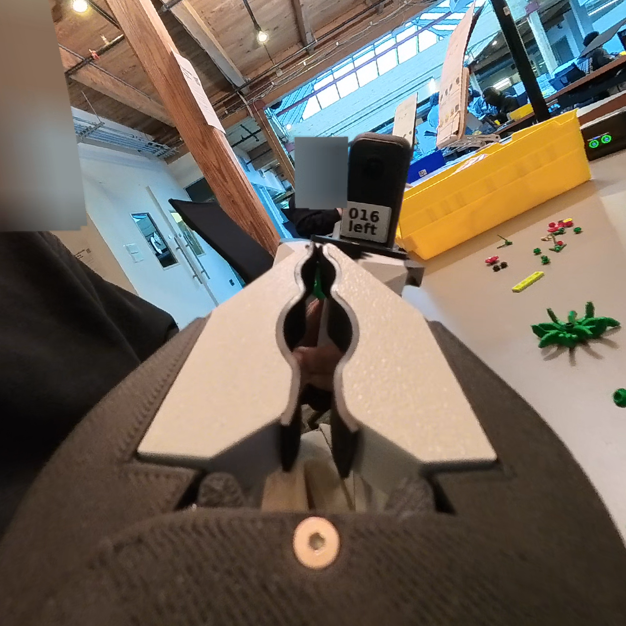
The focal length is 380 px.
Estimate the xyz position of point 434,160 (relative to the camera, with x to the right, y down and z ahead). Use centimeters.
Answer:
(70.0, -88.1, 208.3)

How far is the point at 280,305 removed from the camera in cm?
10.0

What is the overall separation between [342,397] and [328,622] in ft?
0.12

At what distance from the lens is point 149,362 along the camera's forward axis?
0.08 meters

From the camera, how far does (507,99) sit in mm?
4254

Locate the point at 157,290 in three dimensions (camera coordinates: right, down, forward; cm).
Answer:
(-186.7, -30.8, 461.7)

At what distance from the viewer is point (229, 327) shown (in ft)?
0.30

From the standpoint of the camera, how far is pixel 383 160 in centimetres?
26.6

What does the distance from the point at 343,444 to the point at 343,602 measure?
0.100 feet

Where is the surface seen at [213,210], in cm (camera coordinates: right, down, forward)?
(-40.6, -43.3, 154.2)

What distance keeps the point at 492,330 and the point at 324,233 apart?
1853 mm

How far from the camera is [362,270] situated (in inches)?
4.46

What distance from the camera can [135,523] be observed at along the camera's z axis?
0.06m

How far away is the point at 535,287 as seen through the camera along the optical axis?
1.066 ft

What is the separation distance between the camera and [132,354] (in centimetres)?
34.5

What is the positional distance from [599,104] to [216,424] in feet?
3.60
